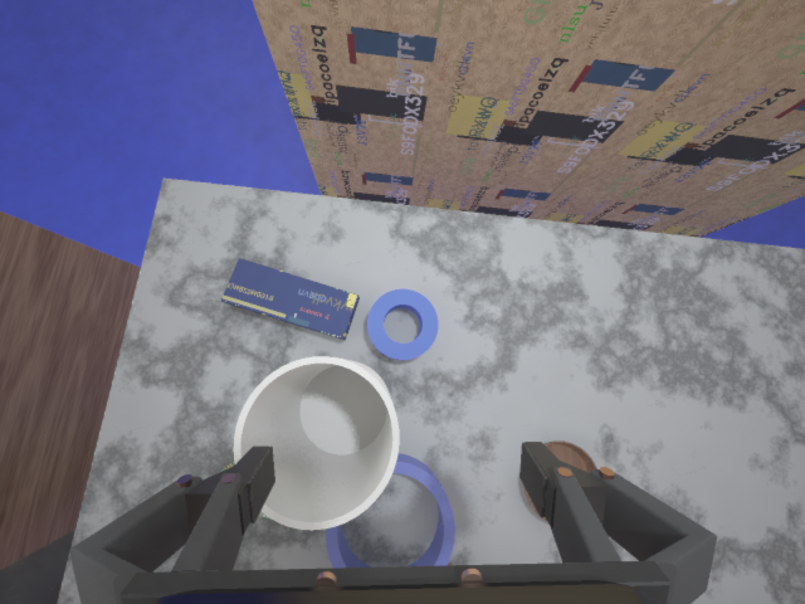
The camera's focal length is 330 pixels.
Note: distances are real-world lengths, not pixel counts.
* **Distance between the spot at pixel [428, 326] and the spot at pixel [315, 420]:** 12cm
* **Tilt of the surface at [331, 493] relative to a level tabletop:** 90 deg
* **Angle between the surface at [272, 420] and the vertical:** 0 deg
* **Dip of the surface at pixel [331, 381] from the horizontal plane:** 0 deg
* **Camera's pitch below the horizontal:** 79 deg
